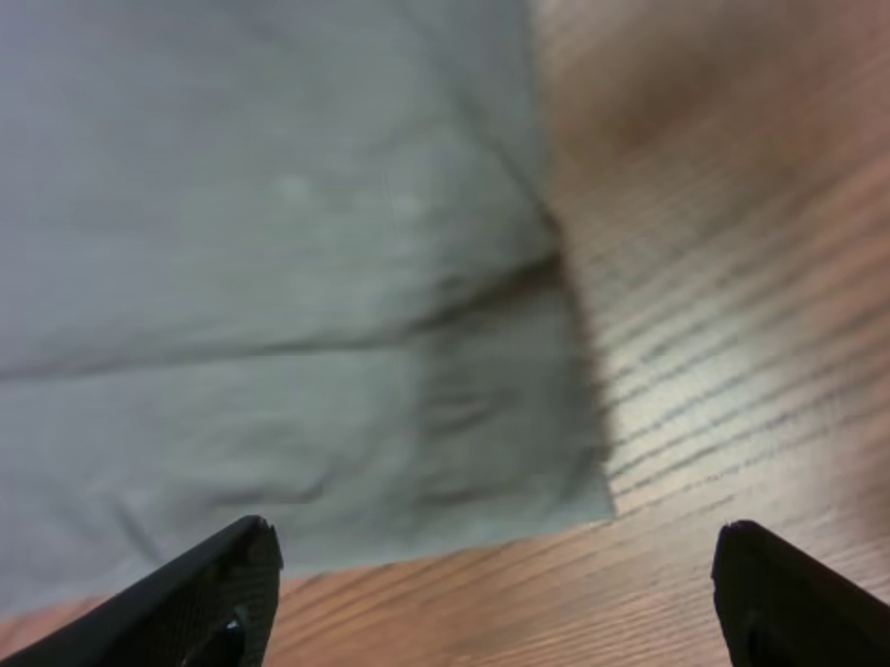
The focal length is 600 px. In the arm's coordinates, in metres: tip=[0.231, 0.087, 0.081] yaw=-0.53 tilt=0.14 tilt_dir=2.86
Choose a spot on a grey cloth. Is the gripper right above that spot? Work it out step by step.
Grey cloth: pixel (243, 323)
Spot straight below the gripper: (539, 314)
Offset right in the image ≈ -0.094 m
Offset up in the image ≈ -0.011 m
Image right, in the arm's axes = (cos(yaw), sin(yaw)) = (cos(-0.53), sin(-0.53)) = (0.863, -0.506)
Image up, in the arm's axes = (-sin(yaw), cos(yaw)) = (0.506, 0.863)
Move = offset right × image right + offset up × image up = -0.094 × (0.863, -0.506) + (-0.011) × (0.506, 0.863) = (-0.087, 0.038) m
New position = tip + move = (0.231, 0.087) + (-0.087, 0.038) = (0.144, 0.125) m
Distance to move = √((-0.087)² + 0.038²) = 0.095 m
Lined up (within 0.02 m)? 0.095 ≥ 0.02, so no
